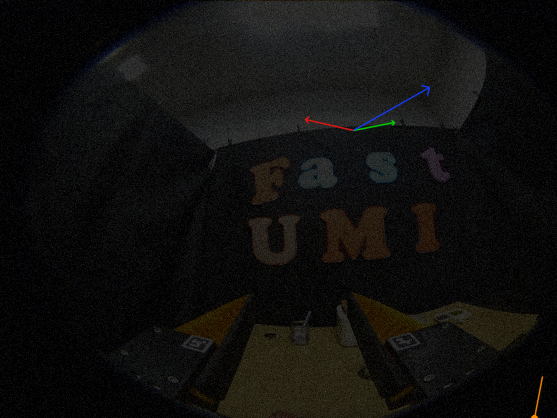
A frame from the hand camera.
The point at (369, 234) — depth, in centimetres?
82.9 centimeters
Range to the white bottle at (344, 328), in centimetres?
45.2 centimeters
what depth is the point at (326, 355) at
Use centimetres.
40.2 centimeters
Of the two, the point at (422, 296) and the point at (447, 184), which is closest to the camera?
the point at (422, 296)
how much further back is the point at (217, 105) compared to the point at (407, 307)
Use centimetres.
162.1 centimeters
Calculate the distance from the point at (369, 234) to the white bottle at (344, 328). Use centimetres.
53.0 centimeters
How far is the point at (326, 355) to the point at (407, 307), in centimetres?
53.3 centimeters
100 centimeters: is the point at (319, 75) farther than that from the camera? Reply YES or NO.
YES
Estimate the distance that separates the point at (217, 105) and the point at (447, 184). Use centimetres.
284.1 centimeters
